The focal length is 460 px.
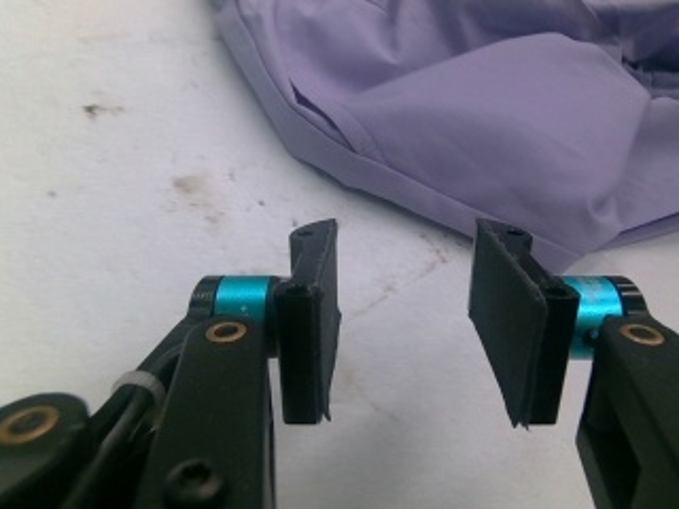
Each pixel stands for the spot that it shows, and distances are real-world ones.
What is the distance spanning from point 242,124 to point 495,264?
0.128 meters

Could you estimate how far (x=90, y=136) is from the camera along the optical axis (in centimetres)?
16.6

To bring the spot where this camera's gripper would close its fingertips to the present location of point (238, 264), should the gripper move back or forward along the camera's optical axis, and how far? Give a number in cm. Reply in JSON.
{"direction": "forward", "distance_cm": 3.1}

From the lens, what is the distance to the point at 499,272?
0.091 metres

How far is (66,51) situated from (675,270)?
0.875ft

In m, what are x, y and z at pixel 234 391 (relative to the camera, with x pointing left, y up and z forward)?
(0.014, -0.018, 0.061)

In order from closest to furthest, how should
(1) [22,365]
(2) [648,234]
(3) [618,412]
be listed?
(3) [618,412]
(1) [22,365]
(2) [648,234]

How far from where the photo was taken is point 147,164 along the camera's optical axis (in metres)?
0.163

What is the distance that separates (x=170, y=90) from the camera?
0.191 meters

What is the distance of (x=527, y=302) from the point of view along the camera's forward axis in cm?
7.7

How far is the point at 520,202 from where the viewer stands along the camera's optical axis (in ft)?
0.522

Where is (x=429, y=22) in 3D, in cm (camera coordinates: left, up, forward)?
(-4.5, 11.5, 22.5)

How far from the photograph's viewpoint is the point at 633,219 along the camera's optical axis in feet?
0.611

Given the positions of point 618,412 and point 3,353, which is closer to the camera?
point 618,412

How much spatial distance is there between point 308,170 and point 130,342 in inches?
3.46

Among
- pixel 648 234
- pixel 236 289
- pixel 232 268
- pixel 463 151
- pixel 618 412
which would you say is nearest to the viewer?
pixel 618 412

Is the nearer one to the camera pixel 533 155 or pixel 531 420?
pixel 531 420

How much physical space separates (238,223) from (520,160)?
0.100 meters

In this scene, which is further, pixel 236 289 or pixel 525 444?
pixel 525 444

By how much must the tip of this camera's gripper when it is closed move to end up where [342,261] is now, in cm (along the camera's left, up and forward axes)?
(1.5, 0.5, 4.0)

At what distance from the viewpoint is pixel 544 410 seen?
7.8 cm

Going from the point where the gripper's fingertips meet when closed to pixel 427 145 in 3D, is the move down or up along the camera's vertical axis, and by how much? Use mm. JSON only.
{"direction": "up", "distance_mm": 47}

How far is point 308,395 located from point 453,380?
0.066 m

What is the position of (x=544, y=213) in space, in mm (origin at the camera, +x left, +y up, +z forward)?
(-71, 14, 156)

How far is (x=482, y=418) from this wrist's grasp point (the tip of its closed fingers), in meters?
0.048

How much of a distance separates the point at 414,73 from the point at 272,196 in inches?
3.34

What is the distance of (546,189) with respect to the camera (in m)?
0.156
